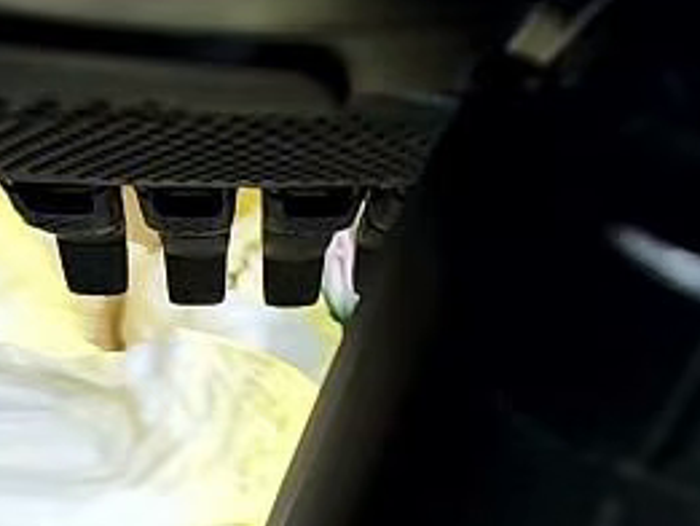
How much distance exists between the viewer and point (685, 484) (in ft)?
0.15

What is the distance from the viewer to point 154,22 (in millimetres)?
53

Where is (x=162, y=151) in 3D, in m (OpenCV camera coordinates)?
(-0.018, -0.011, 0.082)

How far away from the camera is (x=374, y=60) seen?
59mm

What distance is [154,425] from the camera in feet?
0.71

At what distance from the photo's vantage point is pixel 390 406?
0.161 feet

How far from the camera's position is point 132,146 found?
0.08 metres

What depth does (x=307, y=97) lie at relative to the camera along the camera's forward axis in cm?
6.5

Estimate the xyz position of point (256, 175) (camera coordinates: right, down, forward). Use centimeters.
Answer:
(-1.0, -0.9, 9.1)

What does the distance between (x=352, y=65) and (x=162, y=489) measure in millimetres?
179

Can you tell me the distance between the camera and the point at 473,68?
5.9cm

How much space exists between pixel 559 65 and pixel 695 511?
2.7cm

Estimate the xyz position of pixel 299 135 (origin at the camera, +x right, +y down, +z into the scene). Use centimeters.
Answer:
(-0.5, -1.1, 7.6)

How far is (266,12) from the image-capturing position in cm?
5.3
